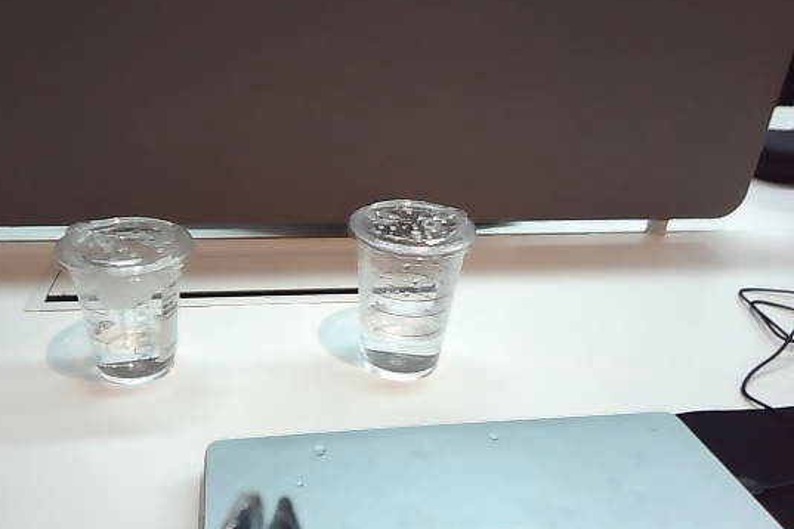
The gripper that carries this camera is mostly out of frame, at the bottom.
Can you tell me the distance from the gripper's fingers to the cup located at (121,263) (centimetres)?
39.0 cm

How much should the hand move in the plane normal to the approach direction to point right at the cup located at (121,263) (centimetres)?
left: 13.9 cm / down: 15.0 cm

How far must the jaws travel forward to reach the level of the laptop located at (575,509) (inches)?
8.1 in

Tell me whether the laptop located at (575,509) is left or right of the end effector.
right

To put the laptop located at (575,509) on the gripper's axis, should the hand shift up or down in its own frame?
down

